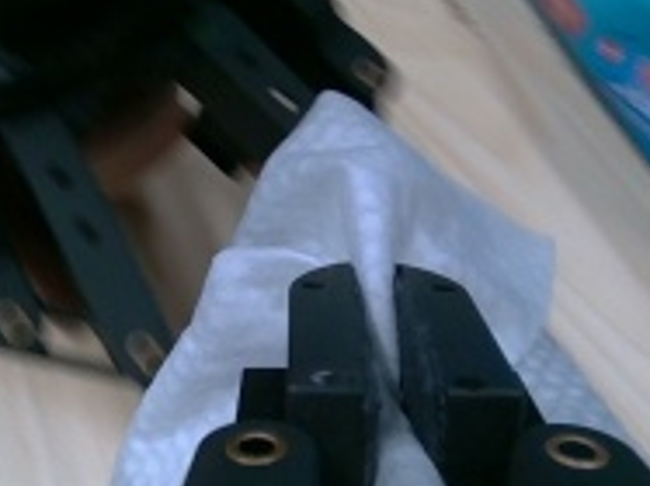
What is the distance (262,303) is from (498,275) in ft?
0.164

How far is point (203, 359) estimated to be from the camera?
110mm

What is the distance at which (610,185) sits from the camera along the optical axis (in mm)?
232

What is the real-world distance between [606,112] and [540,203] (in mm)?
46

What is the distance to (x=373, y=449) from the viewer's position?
0.079 m

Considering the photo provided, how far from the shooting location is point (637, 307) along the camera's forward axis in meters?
0.205

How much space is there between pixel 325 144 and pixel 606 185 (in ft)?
0.432

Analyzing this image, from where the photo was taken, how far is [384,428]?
0.281 feet

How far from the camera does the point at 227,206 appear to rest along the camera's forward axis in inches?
9.31

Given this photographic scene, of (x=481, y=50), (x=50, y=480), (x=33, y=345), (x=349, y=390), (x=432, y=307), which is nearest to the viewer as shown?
(x=349, y=390)

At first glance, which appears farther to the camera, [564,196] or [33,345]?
[564,196]

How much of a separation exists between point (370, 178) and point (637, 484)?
7.3cm

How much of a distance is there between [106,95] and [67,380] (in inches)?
3.62

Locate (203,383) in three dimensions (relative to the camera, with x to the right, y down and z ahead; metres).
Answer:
(-0.018, 0.021, 0.109)

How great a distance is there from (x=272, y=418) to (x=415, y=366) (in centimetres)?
1.7

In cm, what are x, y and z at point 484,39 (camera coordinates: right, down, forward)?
(5.8, -7.4, 27.9)

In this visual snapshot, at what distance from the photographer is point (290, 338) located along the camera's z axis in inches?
3.29

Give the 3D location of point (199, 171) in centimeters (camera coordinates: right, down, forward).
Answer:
(-4.1, -2.3, 24.6)

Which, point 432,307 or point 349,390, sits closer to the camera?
point 349,390

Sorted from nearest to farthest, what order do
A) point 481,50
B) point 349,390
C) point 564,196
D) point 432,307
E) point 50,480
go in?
1. point 349,390
2. point 432,307
3. point 50,480
4. point 564,196
5. point 481,50

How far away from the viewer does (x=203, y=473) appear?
65 mm

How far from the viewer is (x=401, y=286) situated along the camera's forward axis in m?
0.104
